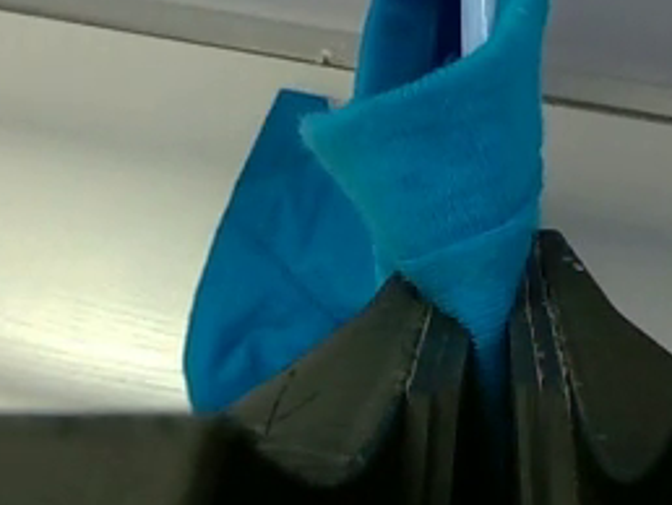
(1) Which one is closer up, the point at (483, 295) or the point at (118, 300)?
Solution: That would be the point at (483, 295).
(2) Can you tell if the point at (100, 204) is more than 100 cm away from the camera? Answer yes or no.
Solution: no
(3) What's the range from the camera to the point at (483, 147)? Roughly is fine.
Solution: The depth is 10 cm.
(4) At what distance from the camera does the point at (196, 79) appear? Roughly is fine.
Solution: Maybe 67 cm.
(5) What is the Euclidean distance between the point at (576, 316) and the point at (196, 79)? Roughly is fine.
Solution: 59 cm or so.
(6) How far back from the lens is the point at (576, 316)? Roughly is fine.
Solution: It's 10 cm away.
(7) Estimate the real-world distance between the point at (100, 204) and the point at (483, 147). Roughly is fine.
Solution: I get 56 cm.
